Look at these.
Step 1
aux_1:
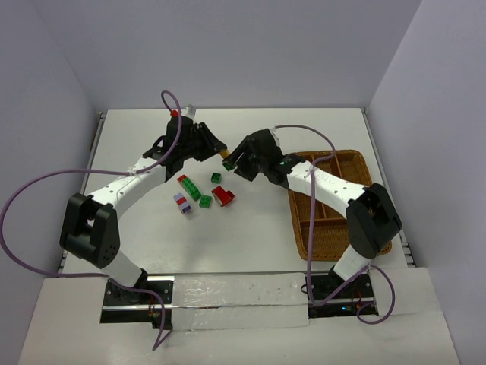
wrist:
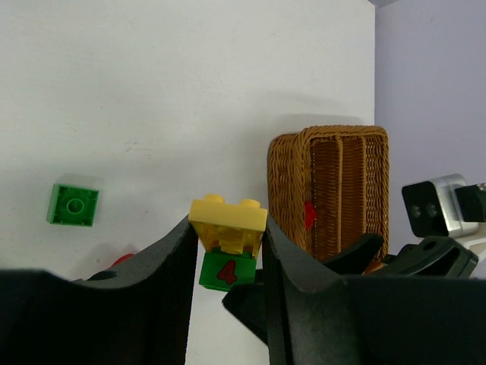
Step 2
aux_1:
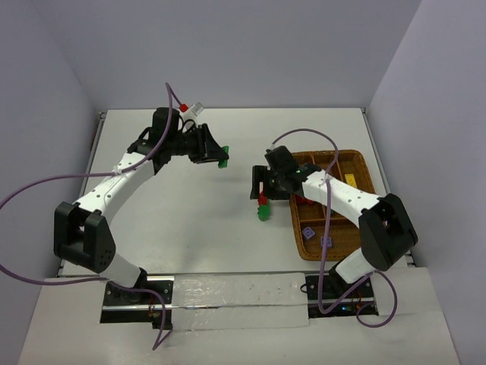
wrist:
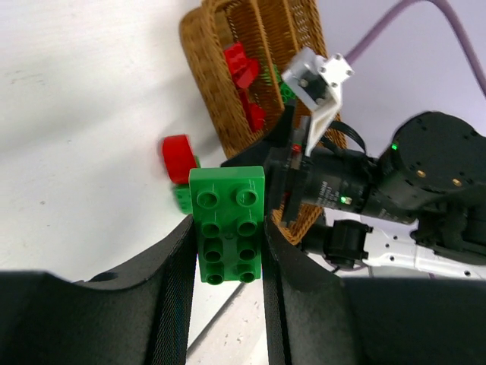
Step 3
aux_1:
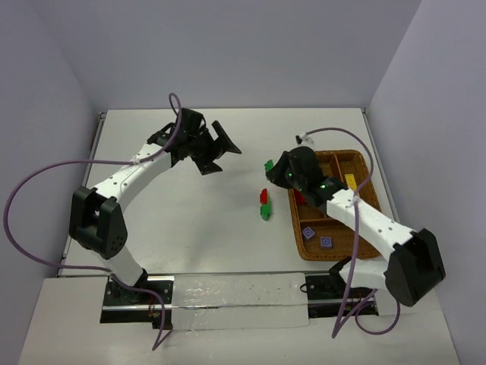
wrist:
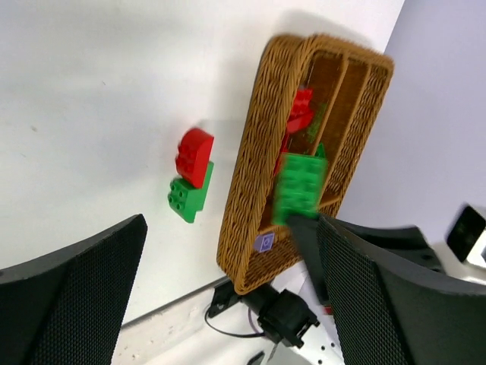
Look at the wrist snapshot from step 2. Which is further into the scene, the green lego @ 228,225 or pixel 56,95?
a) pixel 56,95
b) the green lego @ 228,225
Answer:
a
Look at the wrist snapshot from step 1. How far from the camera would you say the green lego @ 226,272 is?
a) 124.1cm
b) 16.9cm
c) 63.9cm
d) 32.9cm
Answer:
b
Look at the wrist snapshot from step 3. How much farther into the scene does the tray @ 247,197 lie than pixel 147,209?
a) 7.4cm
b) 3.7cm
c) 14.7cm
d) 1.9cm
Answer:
a
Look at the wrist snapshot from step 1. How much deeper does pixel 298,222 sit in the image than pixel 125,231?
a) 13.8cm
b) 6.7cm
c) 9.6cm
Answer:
c
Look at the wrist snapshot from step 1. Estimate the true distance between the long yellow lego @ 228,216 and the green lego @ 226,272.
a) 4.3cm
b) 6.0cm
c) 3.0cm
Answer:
b
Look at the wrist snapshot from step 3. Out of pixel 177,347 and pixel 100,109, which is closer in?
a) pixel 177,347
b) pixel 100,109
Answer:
b
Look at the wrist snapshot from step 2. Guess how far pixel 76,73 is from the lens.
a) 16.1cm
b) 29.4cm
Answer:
b
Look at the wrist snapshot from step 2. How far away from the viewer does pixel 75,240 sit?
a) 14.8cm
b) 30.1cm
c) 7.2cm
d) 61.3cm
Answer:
b
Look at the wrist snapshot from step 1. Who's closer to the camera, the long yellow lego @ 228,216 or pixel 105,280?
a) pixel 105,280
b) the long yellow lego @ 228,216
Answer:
a
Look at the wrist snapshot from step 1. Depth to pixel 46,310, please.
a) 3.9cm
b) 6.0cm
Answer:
a
